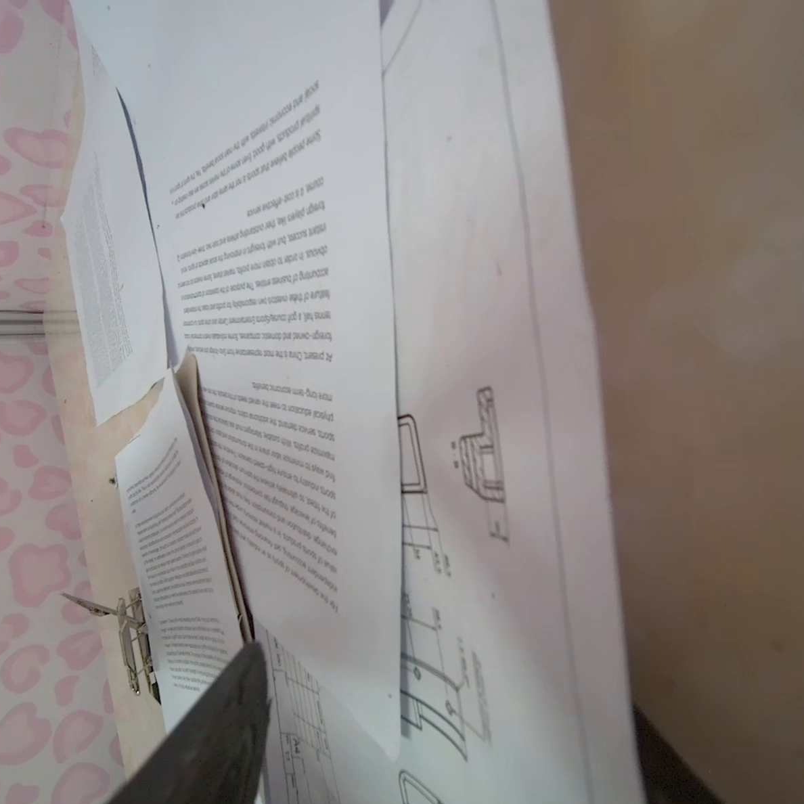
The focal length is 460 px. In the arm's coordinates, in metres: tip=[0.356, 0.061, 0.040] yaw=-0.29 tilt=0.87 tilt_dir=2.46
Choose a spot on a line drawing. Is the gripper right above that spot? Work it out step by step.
Line drawing: pixel (477, 447)
Going straight down, the gripper lands at: (490, 608)
Gap right in the image: about -0.005 m
Gap up in the image: about 0.038 m
Image right, in the arm's axes = (cos(yaw), sin(yaw)) = (cos(-0.29), sin(-0.29)) = (0.958, -0.286)
Image up, in the arm's axes = (-sin(yaw), cos(yaw)) = (0.286, 0.958)
Move = gap right * image right + gap up * image up = -0.005 * (0.958, -0.286) + 0.038 * (0.286, 0.958) = (0.006, 0.038) m
Target = tip + move = (0.356, 0.061) + (0.006, 0.038) = (0.362, 0.099) m
Length of the move = sqrt(0.006^2 + 0.038^2) = 0.038 m
Lined up (within 0.02 m)? 0.038 >= 0.02, so no
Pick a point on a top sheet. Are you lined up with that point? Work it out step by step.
Top sheet: pixel (252, 82)
Going straight down, the gripper lands at: (490, 608)
Gap right in the image: about -0.111 m
Gap up in the image: about 0.147 m
Image right, in the arm's axes = (cos(yaw), sin(yaw)) = (cos(-0.29), sin(-0.29)) = (0.958, -0.286)
Image up, in the arm's axes = (-sin(yaw), cos(yaw)) = (0.286, 0.958)
Move = gap right * image right + gap up * image up = -0.111 * (0.958, -0.286) + 0.147 * (0.286, 0.958) = (-0.064, 0.173) m
Target = tip + move = (0.356, 0.061) + (-0.064, 0.173) = (0.292, 0.234) m
Length of the move = sqrt((-0.064)^2 + 0.173^2) = 0.184 m
Lined up (within 0.02 m)? 0.184 >= 0.02, so no
